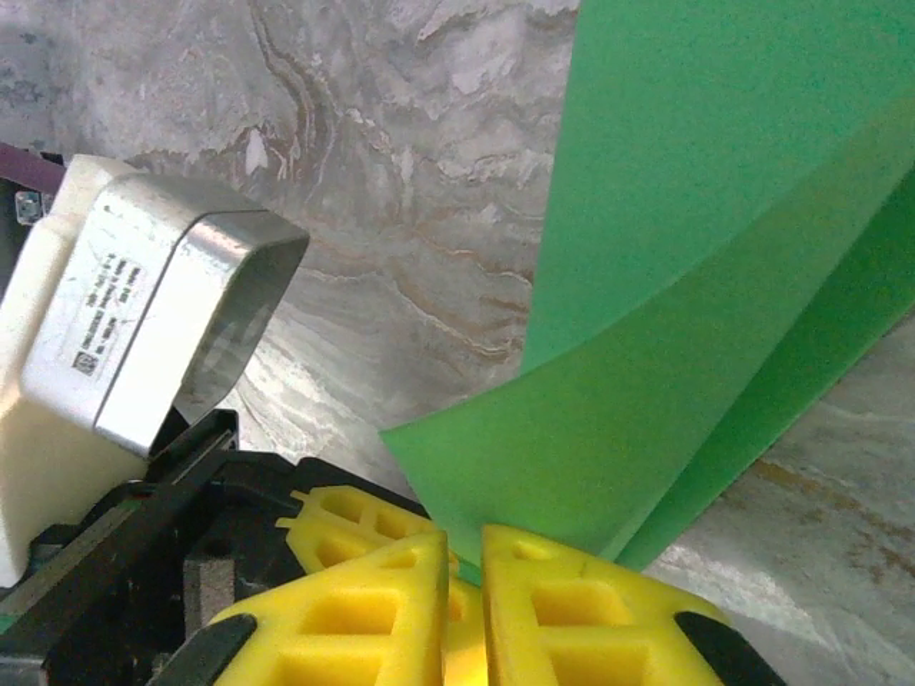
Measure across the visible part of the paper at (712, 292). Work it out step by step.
Actual span ≈ 6.1 cm
Edge pixels: (548, 216), (852, 358)
Span in pixels = √((852 - 548)² + (358 - 216)²) = 336 px
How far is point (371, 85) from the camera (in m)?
0.17
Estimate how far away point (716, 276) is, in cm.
6.6
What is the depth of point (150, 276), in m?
0.08
